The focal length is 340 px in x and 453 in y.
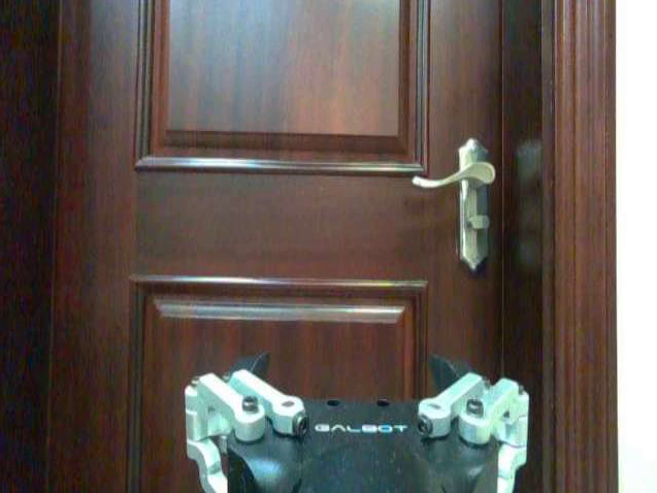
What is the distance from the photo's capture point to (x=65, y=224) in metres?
0.514

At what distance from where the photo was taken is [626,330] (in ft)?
1.374

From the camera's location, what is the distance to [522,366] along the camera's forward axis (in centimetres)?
46.5

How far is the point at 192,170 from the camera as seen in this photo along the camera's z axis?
0.521 m

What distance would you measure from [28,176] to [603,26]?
766 mm

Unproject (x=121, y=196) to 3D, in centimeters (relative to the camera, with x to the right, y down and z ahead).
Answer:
(-31.8, -5.8, 51.9)

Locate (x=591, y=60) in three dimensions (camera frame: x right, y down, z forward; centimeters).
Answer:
(32.5, -17.2, 40.8)

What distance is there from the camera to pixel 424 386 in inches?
20.15

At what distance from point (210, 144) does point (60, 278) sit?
0.273 metres

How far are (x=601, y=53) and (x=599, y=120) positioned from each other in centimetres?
6.1

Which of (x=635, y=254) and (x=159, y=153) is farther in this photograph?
(x=159, y=153)

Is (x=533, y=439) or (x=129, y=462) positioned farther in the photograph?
(x=129, y=462)

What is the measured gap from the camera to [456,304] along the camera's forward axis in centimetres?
51.8

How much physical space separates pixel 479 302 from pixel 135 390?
0.541 metres

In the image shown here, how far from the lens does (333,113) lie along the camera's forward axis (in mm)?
525

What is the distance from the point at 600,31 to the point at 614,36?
17 millimetres

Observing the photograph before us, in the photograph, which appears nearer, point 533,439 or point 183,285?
point 533,439

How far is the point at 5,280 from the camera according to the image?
438mm

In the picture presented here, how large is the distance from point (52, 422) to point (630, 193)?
2.772ft

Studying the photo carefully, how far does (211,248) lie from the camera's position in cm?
52.0

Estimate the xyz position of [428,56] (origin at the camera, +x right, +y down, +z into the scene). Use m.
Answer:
(0.158, -0.225, 0.528)
